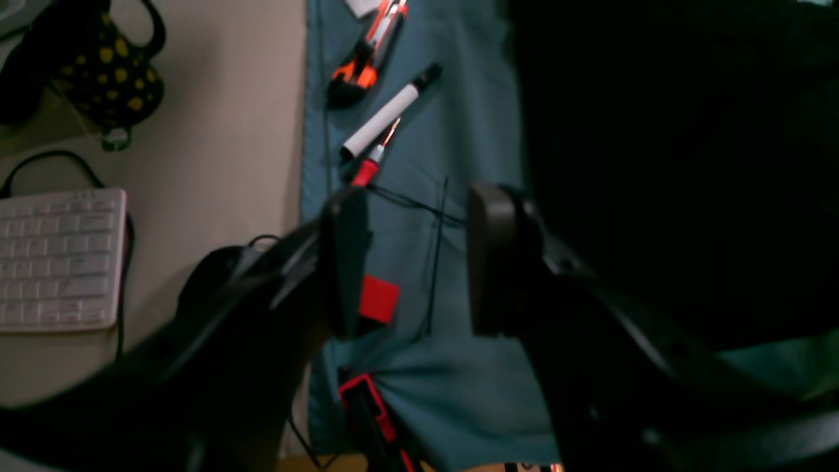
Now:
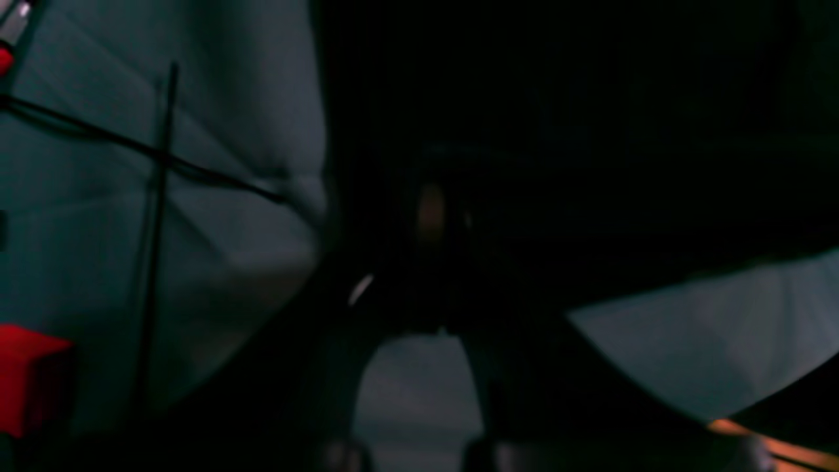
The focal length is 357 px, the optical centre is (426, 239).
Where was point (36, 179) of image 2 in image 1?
[387, 221]
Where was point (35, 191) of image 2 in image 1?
[386, 226]
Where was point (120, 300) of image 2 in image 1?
[420, 272]
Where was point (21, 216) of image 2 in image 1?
[380, 236]
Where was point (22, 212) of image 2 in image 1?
[381, 234]
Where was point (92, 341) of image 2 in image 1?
[408, 290]
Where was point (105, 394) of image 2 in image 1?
[413, 314]
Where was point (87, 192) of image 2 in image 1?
[407, 226]
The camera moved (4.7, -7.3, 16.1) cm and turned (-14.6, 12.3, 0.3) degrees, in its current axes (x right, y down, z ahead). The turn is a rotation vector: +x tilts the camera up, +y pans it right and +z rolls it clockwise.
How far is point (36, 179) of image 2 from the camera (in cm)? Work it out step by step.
Match in image 1: (387, 221)
Lens distortion: too large to triangulate
Depth by eye ≈ 13.4 cm
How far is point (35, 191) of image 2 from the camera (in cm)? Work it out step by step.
Match in image 1: (386, 226)
Lens distortion: too large to triangulate
Depth by eye ≈ 13.4 cm
